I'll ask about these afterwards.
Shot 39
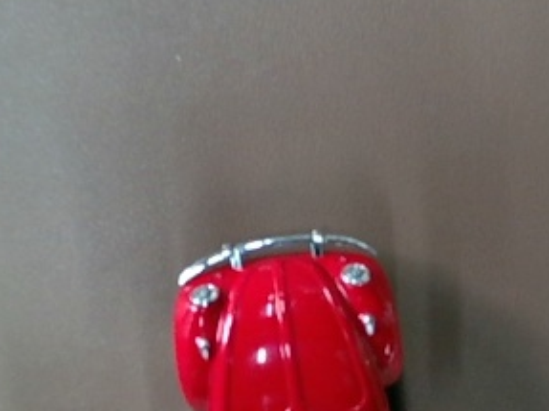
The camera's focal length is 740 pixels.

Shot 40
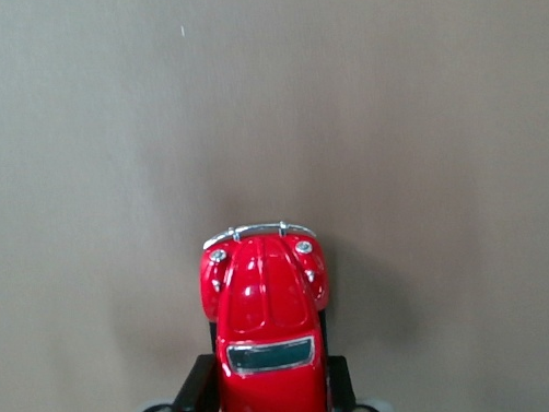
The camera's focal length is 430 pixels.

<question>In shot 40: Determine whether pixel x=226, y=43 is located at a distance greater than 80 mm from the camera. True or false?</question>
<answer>true</answer>
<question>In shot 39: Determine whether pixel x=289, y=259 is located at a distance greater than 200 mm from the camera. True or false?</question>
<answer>false</answer>
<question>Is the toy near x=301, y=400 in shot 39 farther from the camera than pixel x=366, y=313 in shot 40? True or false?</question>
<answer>false</answer>
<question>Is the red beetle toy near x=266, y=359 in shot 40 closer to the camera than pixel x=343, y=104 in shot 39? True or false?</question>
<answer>true</answer>
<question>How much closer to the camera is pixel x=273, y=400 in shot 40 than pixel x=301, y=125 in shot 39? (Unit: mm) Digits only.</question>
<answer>28</answer>
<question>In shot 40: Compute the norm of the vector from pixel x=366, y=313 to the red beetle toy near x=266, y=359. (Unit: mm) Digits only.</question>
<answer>53</answer>
